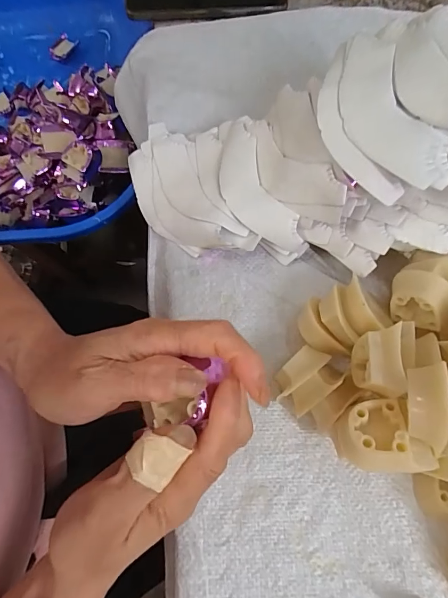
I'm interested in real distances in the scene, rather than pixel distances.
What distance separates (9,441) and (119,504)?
12.9 cm

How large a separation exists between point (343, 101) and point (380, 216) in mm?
82

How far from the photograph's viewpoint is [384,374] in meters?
0.219

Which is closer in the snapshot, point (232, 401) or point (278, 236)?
point (232, 401)

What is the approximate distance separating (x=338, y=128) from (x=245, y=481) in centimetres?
24.5

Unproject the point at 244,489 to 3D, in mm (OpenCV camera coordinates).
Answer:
(13, 127, 272)

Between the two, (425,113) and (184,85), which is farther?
(184,85)

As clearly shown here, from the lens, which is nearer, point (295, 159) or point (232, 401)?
point (232, 401)

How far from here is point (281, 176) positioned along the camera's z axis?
0.928 ft

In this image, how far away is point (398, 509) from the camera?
0.891ft

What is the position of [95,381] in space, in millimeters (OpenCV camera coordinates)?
(-60, 36, 178)

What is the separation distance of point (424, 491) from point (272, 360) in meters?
0.127

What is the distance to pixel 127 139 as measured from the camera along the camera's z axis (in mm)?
430

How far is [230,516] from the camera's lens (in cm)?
26.8

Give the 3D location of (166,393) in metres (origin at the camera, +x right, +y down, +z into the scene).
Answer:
(-0.027, 0.042, 0.178)

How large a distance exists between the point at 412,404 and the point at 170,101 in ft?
0.983

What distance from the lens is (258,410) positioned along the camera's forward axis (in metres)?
0.283

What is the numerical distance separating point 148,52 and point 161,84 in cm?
4.1

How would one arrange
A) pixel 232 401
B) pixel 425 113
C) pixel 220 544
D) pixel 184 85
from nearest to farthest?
1. pixel 232 401
2. pixel 425 113
3. pixel 220 544
4. pixel 184 85

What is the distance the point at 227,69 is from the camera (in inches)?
13.47

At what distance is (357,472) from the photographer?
0.909 feet

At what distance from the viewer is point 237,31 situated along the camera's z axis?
0.351 meters

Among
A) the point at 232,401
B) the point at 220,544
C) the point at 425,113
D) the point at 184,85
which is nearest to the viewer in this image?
the point at 232,401
